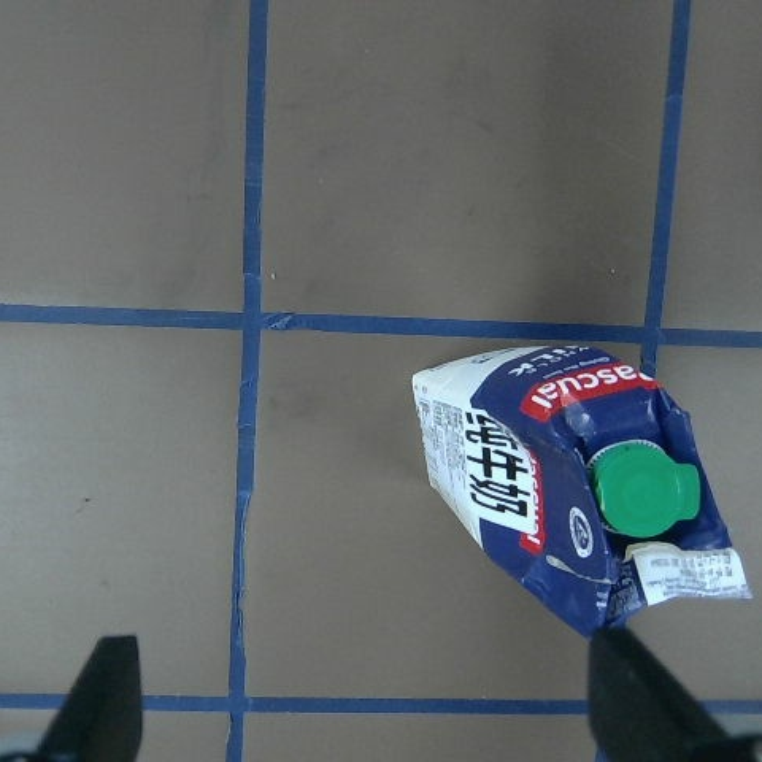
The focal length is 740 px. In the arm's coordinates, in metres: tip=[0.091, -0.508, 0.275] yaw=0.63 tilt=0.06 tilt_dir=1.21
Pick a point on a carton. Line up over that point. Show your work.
Carton: pixel (573, 477)
Where the gripper would land: (305, 441)
Gap right in the picture ≈ 0.087 m
Gap up in the picture ≈ 0.014 m (measured parallel to the ground, though from here the point appears below the landing spot)
Picture right, in the arm's axes = (cos(yaw), sin(yaw)) = (cos(0.63), sin(0.63)) = (0.808, 0.589)
Picture up, in the arm's axes = (-sin(yaw), cos(yaw)) = (-0.589, 0.808)
Move = gap right × picture right + gap up × picture up = 0.087 × (0.808, 0.589) + 0.014 × (-0.589, 0.808) = (0.062, 0.063) m
Goal = tip + move = (0.091, -0.508) + (0.062, 0.063) = (0.153, -0.445) m
Length of the move = √(0.062² + 0.063²) = 0.088 m
Lined up before the move (within 0.02 m)? 0.088 ≥ 0.02, so no
